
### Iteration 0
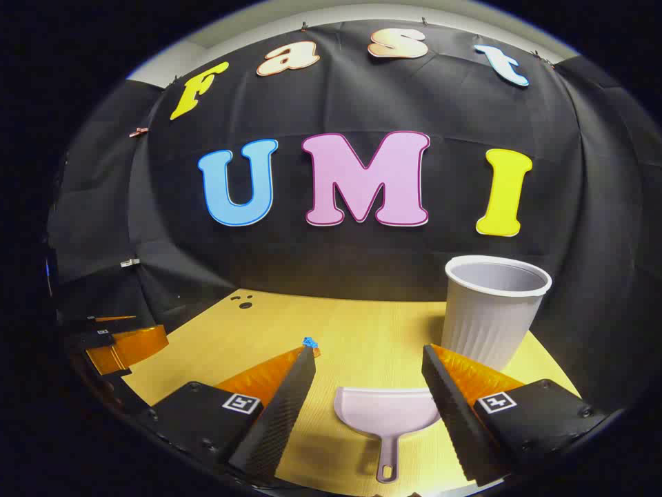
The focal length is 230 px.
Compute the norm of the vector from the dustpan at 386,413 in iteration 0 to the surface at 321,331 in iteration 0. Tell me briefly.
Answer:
Around 34.2 centimeters, point to point.
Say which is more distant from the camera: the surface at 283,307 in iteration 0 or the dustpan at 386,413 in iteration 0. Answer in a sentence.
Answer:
The more distant is the surface at 283,307 in iteration 0.

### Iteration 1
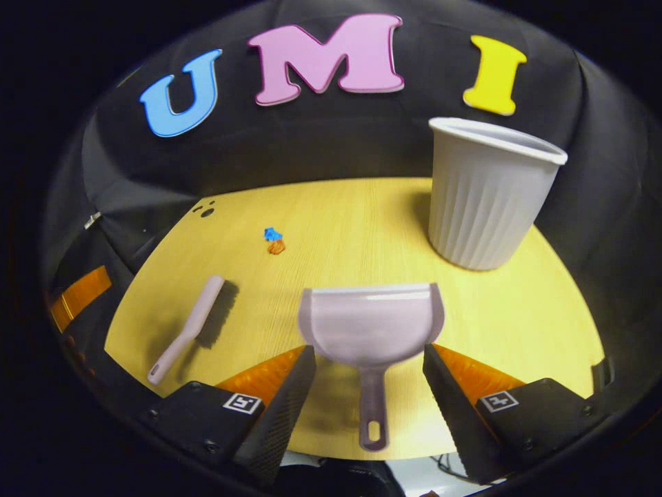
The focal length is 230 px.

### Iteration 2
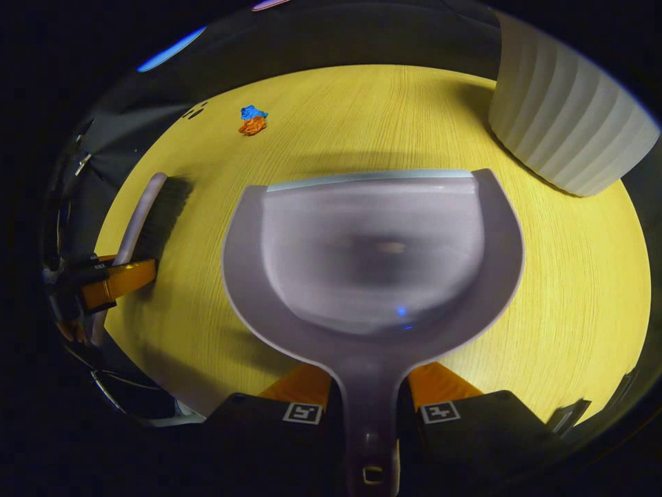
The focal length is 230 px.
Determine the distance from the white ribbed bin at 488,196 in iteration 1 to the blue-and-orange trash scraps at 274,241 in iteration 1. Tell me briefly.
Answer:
Around 39.0 centimeters, point to point.

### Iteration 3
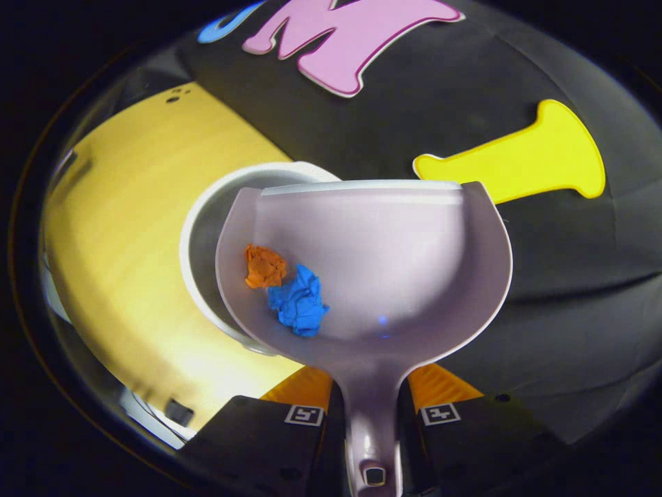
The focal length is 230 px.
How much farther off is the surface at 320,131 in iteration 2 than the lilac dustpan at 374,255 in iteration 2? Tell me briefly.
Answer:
Approximately 7.2 centimeters.
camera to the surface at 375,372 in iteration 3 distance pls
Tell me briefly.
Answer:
10.0 centimeters or so.
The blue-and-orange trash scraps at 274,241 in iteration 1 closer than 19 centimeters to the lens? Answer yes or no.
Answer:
No
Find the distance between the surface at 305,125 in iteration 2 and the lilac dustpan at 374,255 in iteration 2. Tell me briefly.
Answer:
Around 21.1 centimeters, point to point.
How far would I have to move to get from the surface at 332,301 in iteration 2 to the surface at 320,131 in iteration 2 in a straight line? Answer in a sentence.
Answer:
They're about 21.2 centimeters apart.
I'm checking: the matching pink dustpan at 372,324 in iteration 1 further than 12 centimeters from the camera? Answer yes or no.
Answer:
Yes
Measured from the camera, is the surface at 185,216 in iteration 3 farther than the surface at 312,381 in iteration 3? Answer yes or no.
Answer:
Yes
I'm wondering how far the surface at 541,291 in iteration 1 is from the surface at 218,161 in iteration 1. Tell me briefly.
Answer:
Best guess: 93.9 centimeters.
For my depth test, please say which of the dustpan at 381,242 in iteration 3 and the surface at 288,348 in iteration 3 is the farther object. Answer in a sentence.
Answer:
The dustpan at 381,242 in iteration 3 lies farther out.
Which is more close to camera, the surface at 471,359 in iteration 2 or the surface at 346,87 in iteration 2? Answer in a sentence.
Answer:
The surface at 471,359 in iteration 2 is in front.
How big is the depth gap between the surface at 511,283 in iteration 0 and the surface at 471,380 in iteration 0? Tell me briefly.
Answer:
About 31.8 centimeters further away.
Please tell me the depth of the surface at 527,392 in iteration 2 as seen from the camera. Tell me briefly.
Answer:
Around 8.0 centimeters.
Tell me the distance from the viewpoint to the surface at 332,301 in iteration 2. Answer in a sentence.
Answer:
It's 15.1 centimeters away.
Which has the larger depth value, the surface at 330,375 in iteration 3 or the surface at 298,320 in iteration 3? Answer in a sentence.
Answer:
It would be the surface at 298,320 in iteration 3.
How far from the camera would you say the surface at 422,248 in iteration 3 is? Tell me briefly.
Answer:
15.5 centimeters or so.
